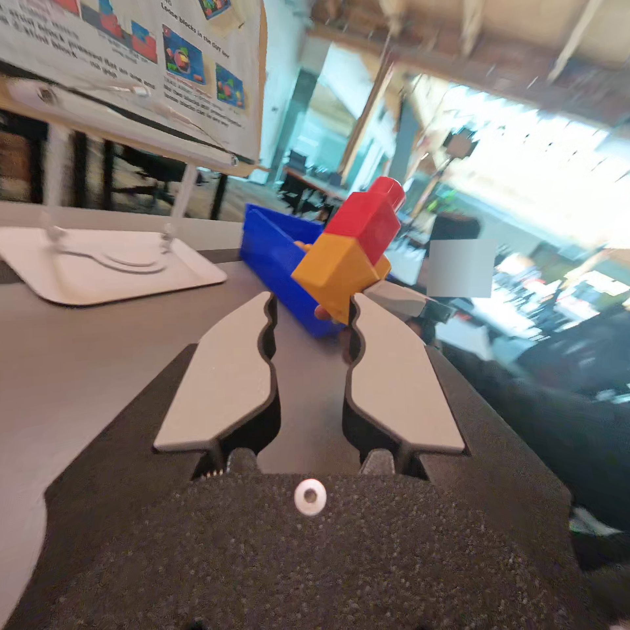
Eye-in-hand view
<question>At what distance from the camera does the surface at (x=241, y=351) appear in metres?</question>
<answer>About 0.088 m.</answer>
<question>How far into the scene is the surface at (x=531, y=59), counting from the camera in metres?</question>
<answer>About 3.632 m.</answer>
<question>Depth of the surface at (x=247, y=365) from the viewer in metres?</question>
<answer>About 0.083 m.</answer>
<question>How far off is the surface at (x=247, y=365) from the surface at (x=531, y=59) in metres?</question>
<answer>About 5.832 m.</answer>
